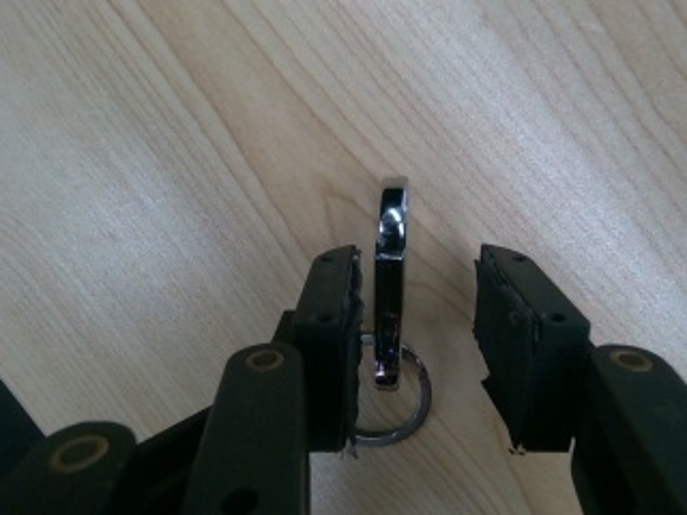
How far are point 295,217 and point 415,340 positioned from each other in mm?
43

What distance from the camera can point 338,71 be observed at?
0.114 meters

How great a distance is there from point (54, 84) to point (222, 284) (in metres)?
0.067

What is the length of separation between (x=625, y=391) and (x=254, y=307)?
0.086m

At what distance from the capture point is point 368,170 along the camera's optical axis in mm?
115

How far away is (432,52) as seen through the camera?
11.1 cm

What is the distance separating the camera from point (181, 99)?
12.0cm

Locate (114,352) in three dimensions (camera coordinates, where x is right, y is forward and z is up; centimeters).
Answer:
(-5.9, 12.6, -2.5)

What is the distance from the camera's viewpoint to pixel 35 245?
12.7 centimetres

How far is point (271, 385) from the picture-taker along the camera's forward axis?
2.58 inches

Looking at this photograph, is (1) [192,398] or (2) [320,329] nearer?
(2) [320,329]

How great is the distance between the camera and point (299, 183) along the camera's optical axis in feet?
0.384

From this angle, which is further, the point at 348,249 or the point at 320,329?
the point at 348,249

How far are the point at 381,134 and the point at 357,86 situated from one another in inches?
0.51

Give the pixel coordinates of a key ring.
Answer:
(398, 406)

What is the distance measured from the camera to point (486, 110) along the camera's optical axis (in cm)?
11.1

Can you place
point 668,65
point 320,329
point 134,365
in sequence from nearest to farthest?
point 320,329 < point 668,65 < point 134,365

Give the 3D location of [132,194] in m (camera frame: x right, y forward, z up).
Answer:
(-0.054, 0.123, 0.016)
